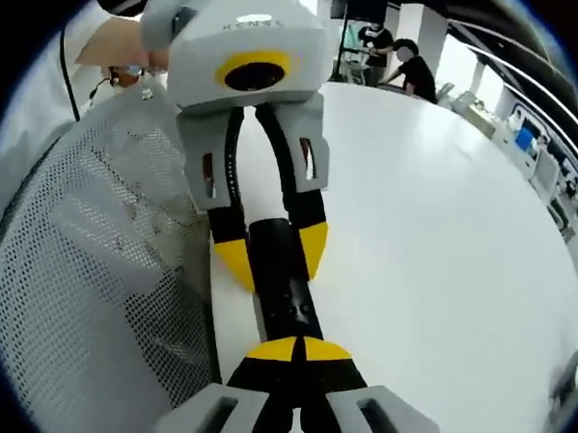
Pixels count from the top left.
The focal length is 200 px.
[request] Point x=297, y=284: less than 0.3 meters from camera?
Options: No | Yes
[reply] Yes
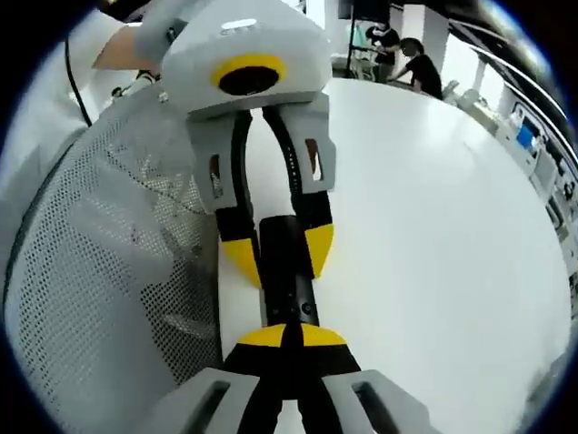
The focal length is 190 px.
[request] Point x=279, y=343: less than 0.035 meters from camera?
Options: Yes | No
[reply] No
